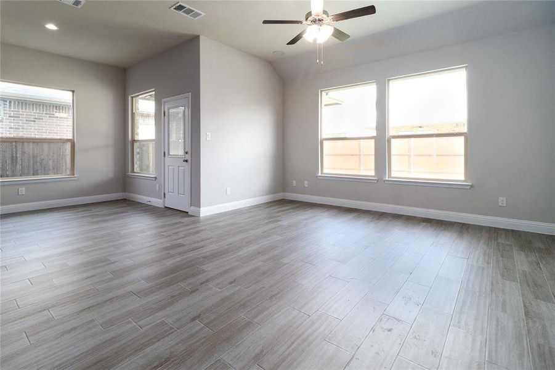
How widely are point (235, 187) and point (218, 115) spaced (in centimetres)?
137

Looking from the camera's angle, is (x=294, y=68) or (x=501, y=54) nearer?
(x=501, y=54)

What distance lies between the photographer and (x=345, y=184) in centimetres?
558

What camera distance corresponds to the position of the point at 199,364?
4.56ft

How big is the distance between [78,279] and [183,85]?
365 cm

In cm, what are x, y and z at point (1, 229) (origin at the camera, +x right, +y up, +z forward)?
(-381, -61, 389)

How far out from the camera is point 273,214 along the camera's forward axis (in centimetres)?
486

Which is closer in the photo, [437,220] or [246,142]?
[437,220]

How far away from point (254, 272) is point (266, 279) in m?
0.17

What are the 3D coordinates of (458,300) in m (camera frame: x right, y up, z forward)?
(1.29, -0.83, 2.02)

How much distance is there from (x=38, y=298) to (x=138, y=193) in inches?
172

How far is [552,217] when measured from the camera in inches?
145

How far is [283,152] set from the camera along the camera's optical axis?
21.4 ft

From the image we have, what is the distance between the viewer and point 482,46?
161 inches

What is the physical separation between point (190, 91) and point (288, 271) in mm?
3670

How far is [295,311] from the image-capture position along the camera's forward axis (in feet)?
6.14

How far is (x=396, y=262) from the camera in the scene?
2729 mm

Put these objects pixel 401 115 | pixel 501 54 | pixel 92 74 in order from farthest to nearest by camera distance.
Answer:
1. pixel 92 74
2. pixel 401 115
3. pixel 501 54

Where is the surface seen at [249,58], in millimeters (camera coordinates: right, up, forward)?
(-557, 2475, 5539)

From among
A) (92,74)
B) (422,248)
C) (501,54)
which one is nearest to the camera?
(422,248)

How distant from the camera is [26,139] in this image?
521 centimetres

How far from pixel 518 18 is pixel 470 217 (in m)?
2.71

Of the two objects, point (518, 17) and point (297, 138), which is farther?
point (297, 138)
